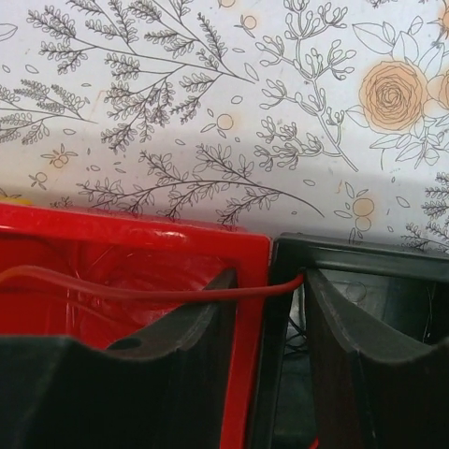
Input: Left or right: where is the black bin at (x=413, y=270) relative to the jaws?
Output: right
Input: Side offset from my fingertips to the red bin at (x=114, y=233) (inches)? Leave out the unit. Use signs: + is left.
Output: 2
